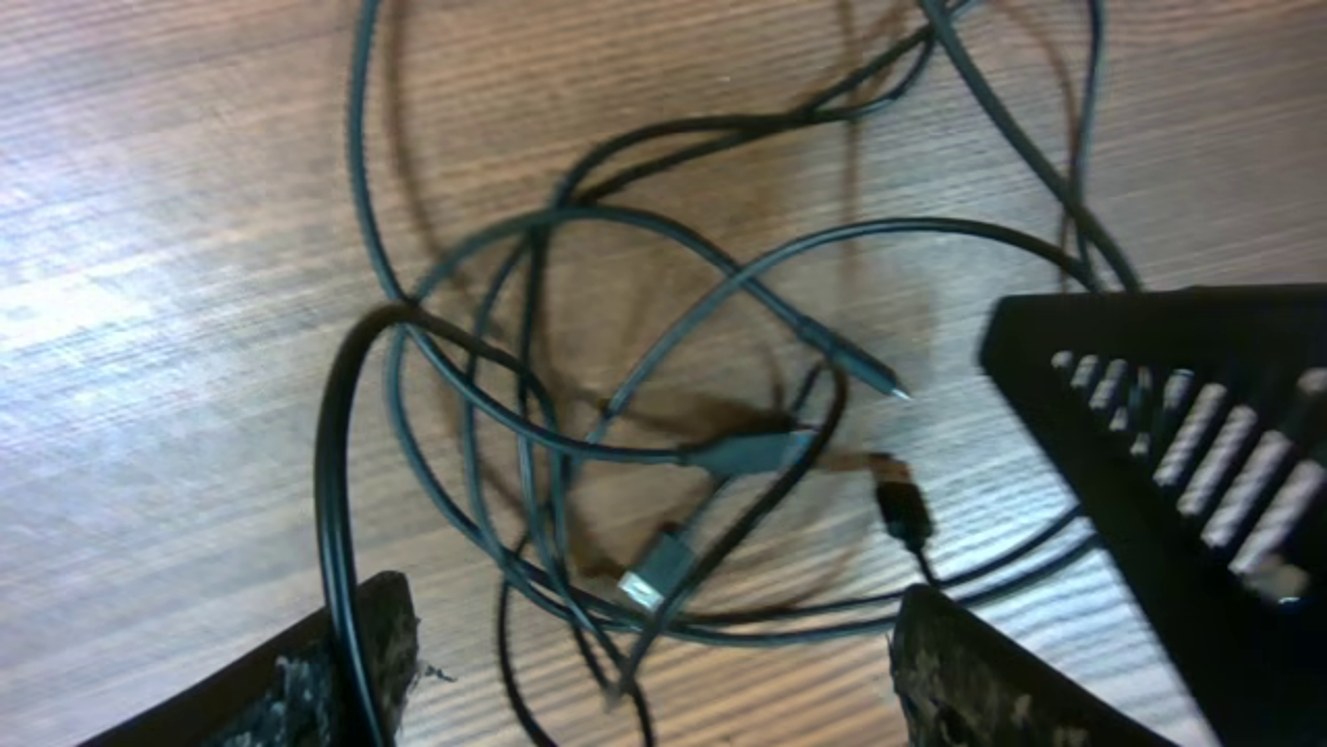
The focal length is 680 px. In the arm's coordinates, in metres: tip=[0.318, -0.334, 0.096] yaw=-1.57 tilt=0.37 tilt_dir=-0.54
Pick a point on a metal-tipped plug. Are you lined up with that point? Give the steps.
Metal-tipped plug: pixel (660, 571)
Where the gripper would land: (594, 446)
Gap right in the image: about 0.021 m
Gap up in the image: about -0.042 m
Image right, in the arm's axes = (cos(yaw), sin(yaw)) = (cos(-1.57), sin(-1.57)) = (0.001, -1.000)
Image up, in the arm's axes = (-sin(yaw), cos(yaw)) = (1.000, 0.001)
Move = gap right * image right + gap up * image up = 0.021 * (0.001, -1.000) + (-0.042) * (1.000, 0.001) = (-0.042, -0.021) m
Target = tip + move = (0.318, -0.334) + (-0.042, -0.021) = (0.276, -0.355) m
Distance to move = sqrt((-0.042)^2 + (-0.021)^2) = 0.047 m
Lined up (within 0.02 m)? 0.047 >= 0.02, so no
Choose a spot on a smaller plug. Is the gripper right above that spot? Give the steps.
Smaller plug: pixel (896, 505)
Where the gripper would land: (594, 446)
Gap right in the image: about 0.098 m
Gap up in the image: about -0.024 m
Image right, in the arm's axes = (cos(yaw), sin(yaw)) = (cos(-1.57), sin(-1.57)) = (0.001, -1.000)
Image up, in the arm's axes = (-sin(yaw), cos(yaw)) = (1.000, 0.001)
Move = gap right * image right + gap up * image up = 0.098 * (0.001, -1.000) + (-0.024) * (1.000, 0.001) = (-0.024, -0.098) m
Target = tip + move = (0.318, -0.334) + (-0.024, -0.098) = (0.294, -0.432) m
Distance to move = sqrt((-0.024)^2 + (-0.098)^2) = 0.101 m
Lined up (within 0.02 m)? 0.101 >= 0.02, so no
